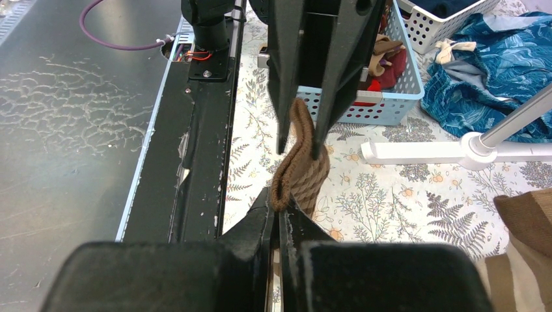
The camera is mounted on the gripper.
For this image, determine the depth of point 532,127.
18.0 inches.
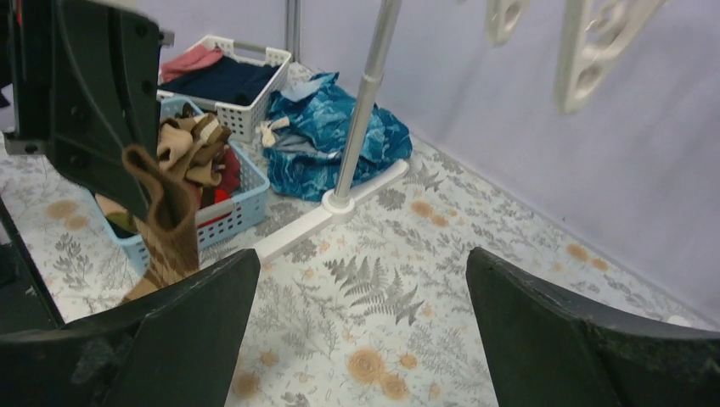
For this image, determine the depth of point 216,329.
4.2 inches.
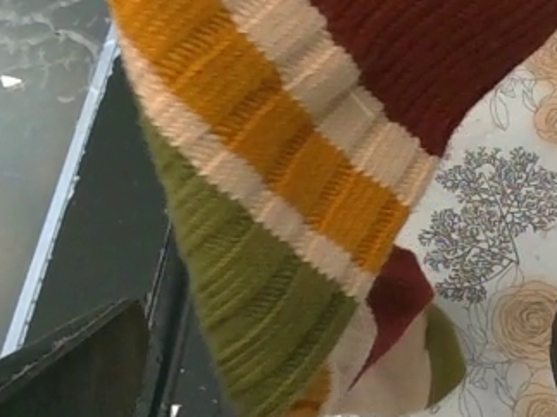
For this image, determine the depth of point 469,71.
5.0 inches.
